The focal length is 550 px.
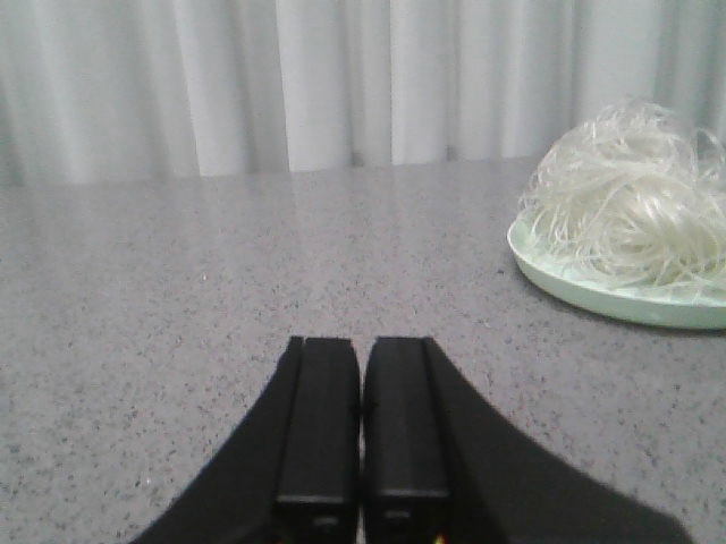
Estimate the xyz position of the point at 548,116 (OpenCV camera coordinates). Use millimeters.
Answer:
(233, -165, 707)

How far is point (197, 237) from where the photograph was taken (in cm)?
49.4

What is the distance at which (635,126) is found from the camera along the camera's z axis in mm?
355

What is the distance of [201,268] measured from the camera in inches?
16.79

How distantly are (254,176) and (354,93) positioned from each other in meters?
0.165

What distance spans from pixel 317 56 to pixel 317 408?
63.0cm

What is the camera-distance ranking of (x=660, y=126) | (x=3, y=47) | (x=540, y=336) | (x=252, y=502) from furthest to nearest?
(x=3, y=47) → (x=660, y=126) → (x=540, y=336) → (x=252, y=502)

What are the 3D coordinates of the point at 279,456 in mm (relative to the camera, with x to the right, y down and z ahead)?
(-11, 29, 76)

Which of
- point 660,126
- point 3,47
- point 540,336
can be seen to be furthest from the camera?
point 3,47

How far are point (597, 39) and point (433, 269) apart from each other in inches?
17.46

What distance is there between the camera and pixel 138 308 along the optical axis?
1.209ft

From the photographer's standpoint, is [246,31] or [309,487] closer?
[309,487]

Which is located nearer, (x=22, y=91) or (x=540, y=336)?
(x=540, y=336)

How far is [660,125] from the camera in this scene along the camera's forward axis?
349mm

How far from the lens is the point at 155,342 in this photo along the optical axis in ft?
1.064

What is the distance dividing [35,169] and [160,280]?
0.448 m

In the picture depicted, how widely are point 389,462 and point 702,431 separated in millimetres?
205

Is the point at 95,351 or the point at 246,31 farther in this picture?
the point at 246,31

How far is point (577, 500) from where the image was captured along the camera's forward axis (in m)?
0.065

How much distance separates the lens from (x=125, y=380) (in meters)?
0.290

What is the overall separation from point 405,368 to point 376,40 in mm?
637

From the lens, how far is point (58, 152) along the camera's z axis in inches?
28.19

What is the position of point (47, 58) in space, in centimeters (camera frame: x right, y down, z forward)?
(-37.8, -22.5, 66.8)
